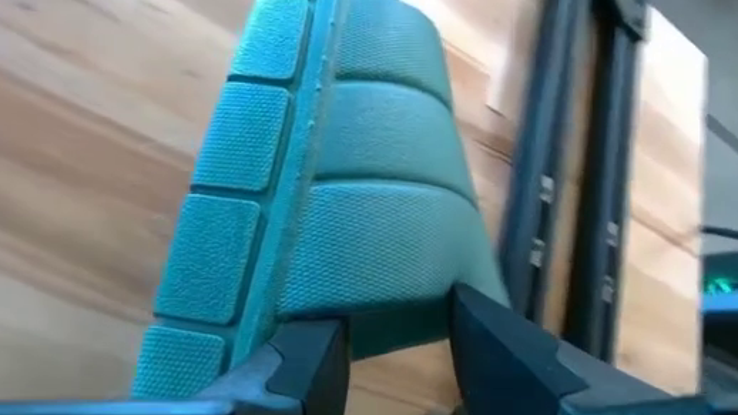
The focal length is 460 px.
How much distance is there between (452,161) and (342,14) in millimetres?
48

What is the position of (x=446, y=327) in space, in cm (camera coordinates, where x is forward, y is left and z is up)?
(10.7, -1.8, -2.8)

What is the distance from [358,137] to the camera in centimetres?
10.9

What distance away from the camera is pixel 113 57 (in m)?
0.178

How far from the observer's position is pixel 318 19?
0.385 ft

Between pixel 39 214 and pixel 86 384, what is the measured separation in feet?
0.196

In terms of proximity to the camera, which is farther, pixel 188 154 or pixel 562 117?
pixel 562 117

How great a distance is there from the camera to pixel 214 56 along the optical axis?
200mm

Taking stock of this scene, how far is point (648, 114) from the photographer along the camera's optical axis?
337 millimetres

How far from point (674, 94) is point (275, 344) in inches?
15.66

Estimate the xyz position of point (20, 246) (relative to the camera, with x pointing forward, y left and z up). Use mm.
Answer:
(150, 116, -13)

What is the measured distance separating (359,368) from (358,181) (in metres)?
0.122

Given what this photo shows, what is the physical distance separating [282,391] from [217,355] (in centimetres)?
3.6

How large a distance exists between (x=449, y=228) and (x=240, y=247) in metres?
0.047

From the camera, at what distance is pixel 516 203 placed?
0.250 m

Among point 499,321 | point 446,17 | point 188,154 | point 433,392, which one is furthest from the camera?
point 446,17

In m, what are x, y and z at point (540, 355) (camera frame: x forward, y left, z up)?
(0.069, -0.026, -0.022)

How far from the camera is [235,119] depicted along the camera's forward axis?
0.356 feet

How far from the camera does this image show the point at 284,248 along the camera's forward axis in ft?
0.313

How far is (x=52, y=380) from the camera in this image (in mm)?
146

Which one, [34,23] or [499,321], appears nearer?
[499,321]

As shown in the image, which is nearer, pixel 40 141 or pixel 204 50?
pixel 40 141

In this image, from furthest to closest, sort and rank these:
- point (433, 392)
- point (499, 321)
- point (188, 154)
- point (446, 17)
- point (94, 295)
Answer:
point (446, 17) → point (433, 392) → point (188, 154) → point (94, 295) → point (499, 321)
